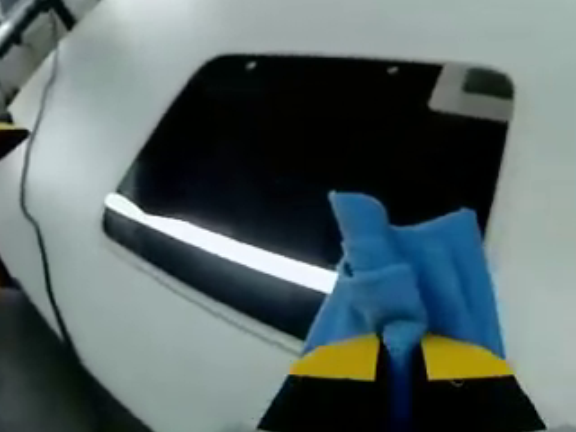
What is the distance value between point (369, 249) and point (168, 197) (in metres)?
0.143

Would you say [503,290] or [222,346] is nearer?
[503,290]

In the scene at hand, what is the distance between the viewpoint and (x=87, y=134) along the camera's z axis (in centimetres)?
32.6

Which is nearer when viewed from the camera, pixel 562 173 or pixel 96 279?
pixel 562 173

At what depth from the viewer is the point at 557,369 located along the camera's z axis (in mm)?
104

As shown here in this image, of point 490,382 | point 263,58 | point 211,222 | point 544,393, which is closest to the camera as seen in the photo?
point 490,382

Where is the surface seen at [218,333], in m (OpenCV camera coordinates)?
(-0.034, 0.055, 0.171)

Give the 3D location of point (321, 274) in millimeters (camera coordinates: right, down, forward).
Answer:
(13, 25, 158)

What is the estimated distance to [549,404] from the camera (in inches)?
3.93

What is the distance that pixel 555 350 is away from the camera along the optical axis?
108 mm

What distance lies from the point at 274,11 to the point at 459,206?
0.805ft

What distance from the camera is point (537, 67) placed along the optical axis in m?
0.164

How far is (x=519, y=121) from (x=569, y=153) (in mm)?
31

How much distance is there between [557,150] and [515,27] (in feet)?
0.330

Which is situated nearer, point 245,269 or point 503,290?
point 503,290

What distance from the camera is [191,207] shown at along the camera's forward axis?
0.687ft

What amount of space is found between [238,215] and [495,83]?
0.150 metres

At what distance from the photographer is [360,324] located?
0.117 m

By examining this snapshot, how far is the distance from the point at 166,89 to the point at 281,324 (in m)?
0.231

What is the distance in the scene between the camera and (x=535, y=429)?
5.4 centimetres

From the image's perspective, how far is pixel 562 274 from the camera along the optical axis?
11.8 centimetres

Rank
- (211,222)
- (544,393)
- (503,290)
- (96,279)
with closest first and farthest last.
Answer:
1. (544,393)
2. (503,290)
3. (211,222)
4. (96,279)

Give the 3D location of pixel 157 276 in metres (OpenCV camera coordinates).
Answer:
(-0.074, 0.034, 0.201)
